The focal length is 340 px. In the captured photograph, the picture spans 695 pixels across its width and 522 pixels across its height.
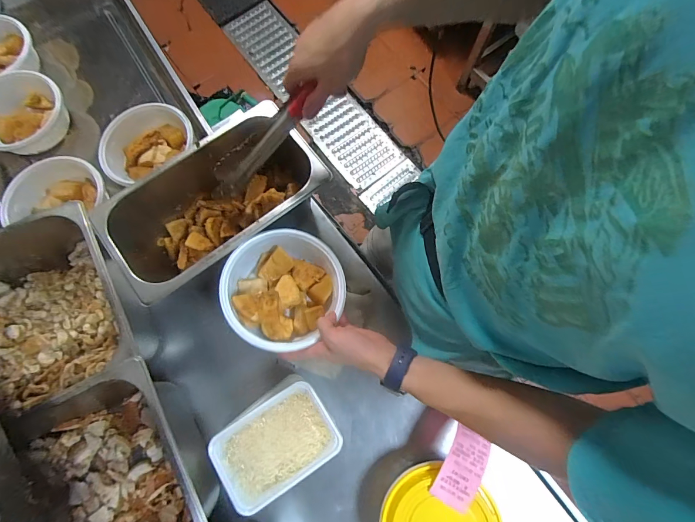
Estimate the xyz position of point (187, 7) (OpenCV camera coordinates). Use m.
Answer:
(-0.774, -1.225, 1.665)

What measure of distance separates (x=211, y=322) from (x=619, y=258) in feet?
2.08

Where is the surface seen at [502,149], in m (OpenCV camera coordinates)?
(0.116, -0.084, 0.259)

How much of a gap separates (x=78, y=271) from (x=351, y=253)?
456 mm

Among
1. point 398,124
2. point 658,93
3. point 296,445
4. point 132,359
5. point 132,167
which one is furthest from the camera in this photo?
point 398,124

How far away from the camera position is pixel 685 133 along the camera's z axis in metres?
0.16

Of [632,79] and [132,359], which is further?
[132,359]

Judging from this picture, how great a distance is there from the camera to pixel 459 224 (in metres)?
0.32

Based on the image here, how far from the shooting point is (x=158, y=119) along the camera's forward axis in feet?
2.16

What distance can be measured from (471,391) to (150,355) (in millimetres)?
500

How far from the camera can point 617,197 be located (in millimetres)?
193

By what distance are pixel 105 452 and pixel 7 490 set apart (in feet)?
0.66

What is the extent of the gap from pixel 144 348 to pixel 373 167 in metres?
1.24

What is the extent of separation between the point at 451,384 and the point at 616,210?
10.59 inches

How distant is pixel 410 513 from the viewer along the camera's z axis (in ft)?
1.59

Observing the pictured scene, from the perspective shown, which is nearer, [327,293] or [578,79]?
[578,79]

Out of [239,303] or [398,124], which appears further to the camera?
[398,124]

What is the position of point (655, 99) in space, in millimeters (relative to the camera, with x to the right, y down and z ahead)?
(150, -78, 167)

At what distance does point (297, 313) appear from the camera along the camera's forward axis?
0.50m

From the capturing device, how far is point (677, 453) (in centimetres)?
22.7

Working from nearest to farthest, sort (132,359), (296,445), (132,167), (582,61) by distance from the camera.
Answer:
(582,61), (132,359), (296,445), (132,167)

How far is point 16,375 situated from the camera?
0.51m

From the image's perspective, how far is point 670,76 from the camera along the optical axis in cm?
15.9
